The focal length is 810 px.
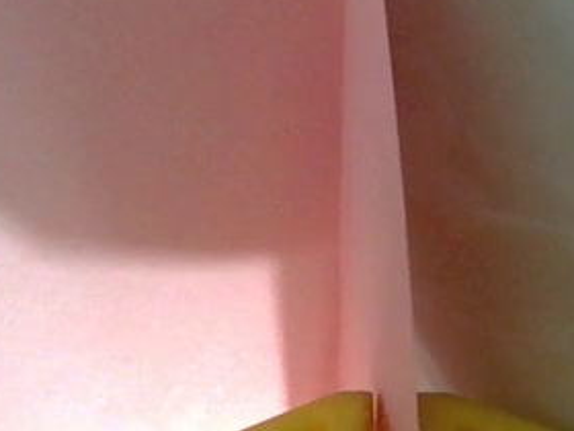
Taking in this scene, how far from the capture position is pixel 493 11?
73 mm

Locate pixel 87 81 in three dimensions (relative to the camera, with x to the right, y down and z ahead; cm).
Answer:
(-2.6, -1.8, 10.8)

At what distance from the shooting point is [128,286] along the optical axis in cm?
12.1

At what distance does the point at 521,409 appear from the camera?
0.284ft

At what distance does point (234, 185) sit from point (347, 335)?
24 mm

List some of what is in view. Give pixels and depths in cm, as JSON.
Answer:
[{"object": "paper plane", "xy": [111, 161], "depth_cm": 11.2}]

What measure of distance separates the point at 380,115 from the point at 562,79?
0.022m

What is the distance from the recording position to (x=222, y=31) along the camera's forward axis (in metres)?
0.098

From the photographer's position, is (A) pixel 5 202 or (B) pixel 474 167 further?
(A) pixel 5 202

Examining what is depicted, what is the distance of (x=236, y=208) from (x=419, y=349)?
0.030m

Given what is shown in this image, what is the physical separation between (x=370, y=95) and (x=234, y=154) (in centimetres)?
2.5

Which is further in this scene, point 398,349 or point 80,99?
point 80,99

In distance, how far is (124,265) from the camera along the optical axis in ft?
0.392

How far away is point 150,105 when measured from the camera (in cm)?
10.6

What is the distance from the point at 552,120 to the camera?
0.070 m

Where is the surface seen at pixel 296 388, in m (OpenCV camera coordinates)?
(0.002, 0.024, 0.117)

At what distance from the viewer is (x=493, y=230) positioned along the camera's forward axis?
82mm

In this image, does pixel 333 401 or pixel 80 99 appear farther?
pixel 80 99
